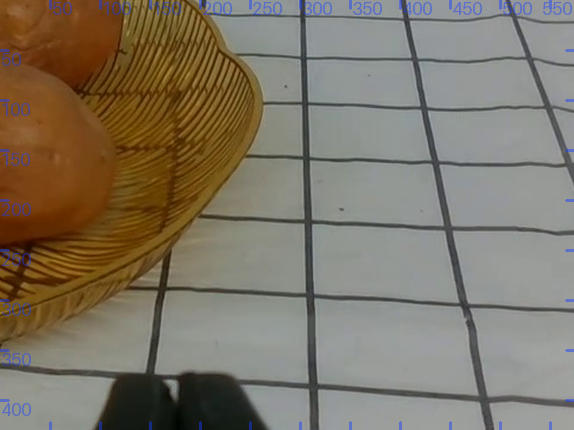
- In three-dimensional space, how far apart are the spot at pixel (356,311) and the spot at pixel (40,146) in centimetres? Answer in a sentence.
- The estimated distance from the spot at pixel (40,146) to the spot at pixel (356,311) is 11.2 centimetres.
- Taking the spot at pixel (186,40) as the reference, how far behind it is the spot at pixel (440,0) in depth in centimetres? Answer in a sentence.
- Relative to the spot at pixel (186,40), the spot at pixel (440,0) is further back by 10.4 centimetres.
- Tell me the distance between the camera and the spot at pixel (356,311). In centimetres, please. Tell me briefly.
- The spot at pixel (356,311) sits 34.4 centimetres from the camera.
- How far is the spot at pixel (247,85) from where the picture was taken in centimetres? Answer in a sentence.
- The spot at pixel (247,85) has a depth from the camera of 37.8 centimetres.
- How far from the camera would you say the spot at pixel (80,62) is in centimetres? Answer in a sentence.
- The spot at pixel (80,62) is at a depth of 41.4 centimetres.
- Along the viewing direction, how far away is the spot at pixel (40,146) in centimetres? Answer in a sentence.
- Relative to the camera, the spot at pixel (40,146) sits at a depth of 32.3 centimetres.
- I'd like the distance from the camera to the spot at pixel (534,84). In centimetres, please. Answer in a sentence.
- The spot at pixel (534,84) is at a depth of 46.5 centimetres.
